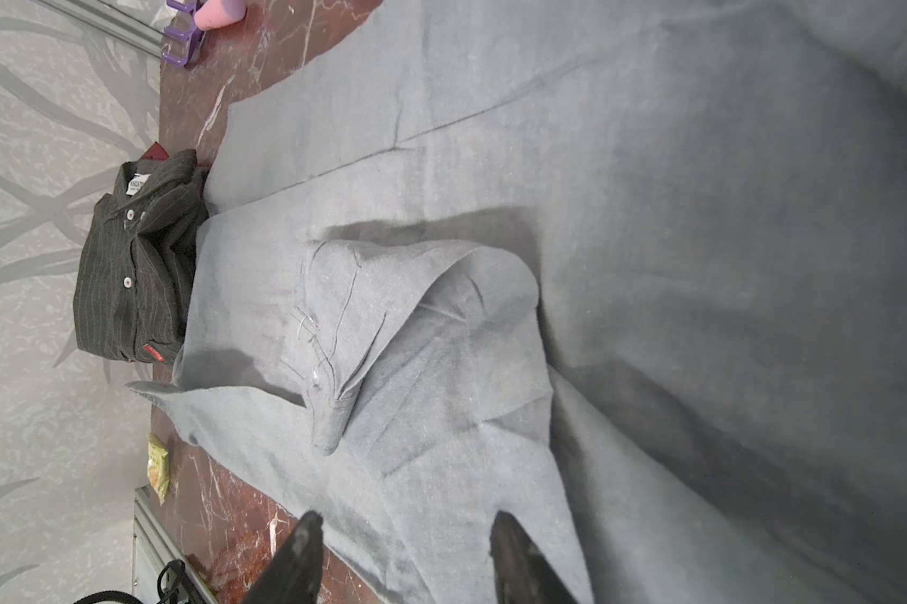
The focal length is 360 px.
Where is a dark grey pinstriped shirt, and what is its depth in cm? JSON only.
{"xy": [136, 303], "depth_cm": 42.3}
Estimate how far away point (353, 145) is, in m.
0.248
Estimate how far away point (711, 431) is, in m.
0.115
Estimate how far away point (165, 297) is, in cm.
36.2
